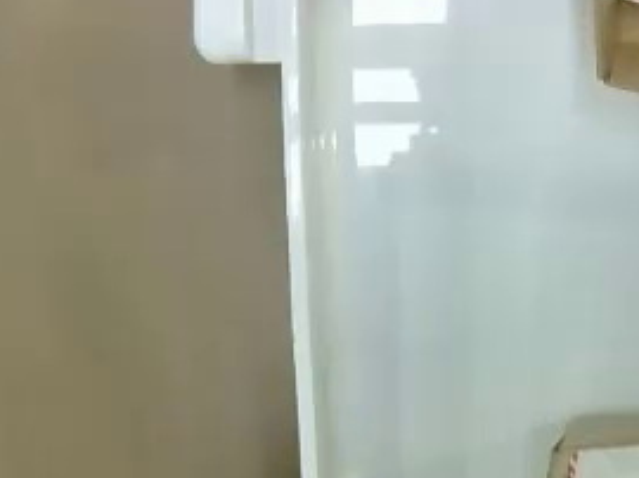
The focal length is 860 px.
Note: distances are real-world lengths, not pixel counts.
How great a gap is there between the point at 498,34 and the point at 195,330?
9.4 cm

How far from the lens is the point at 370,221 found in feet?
0.578

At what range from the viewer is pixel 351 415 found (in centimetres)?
18.3

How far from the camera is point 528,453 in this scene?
18.5 cm

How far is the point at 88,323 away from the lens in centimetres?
20.0

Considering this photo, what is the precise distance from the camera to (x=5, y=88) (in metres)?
0.190

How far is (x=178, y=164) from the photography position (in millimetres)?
188

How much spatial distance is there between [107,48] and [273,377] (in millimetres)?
83

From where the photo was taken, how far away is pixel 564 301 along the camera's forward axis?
6.96 inches

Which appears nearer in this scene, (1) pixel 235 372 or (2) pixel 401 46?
(2) pixel 401 46

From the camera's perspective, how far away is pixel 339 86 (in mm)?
170

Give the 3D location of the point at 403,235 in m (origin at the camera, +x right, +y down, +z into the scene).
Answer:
(0.017, -0.001, 0.177)

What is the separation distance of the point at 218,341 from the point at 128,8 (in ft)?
0.254

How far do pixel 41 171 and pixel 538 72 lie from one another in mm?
113

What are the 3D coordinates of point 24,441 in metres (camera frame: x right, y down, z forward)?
(-0.077, 0.050, 0.210)

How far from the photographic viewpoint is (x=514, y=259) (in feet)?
0.578

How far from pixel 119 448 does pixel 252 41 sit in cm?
10.8

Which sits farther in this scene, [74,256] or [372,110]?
[74,256]

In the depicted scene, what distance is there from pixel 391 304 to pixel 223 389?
1.85 inches

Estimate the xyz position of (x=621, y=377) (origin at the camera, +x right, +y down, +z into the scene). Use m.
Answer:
(0.066, 0.030, 0.178)
